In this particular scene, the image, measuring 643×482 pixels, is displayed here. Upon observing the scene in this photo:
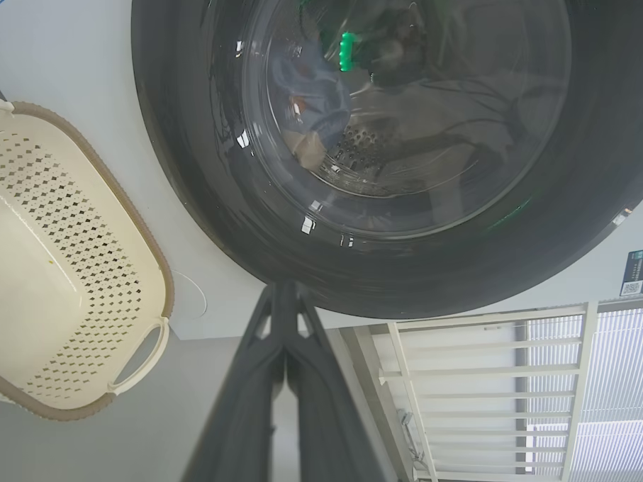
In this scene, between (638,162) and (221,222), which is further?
(221,222)

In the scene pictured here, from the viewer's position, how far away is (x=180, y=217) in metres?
0.418

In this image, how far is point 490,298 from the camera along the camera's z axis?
0.359 meters

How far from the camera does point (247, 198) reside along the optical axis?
0.353 metres

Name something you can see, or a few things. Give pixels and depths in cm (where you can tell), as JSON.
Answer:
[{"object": "clothes", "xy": [305, 101]}, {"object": "door", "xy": [194, 167], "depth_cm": 33.4}, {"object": "basket", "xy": [138, 228], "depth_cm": 40.1}]

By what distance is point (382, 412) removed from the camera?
1477mm

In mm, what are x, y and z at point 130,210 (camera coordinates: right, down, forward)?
(-227, -36, 389)

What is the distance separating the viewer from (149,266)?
419 millimetres

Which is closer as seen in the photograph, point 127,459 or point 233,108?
point 233,108

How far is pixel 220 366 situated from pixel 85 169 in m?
0.471

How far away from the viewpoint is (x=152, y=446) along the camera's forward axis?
49.3 centimetres

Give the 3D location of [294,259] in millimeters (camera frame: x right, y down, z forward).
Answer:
(-30, 20, 378)

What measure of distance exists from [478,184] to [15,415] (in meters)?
0.536

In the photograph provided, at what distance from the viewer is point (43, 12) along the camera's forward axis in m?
0.299

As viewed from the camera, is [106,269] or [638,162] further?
[106,269]

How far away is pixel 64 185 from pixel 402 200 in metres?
0.385

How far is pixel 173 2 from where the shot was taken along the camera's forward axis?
0.256 metres
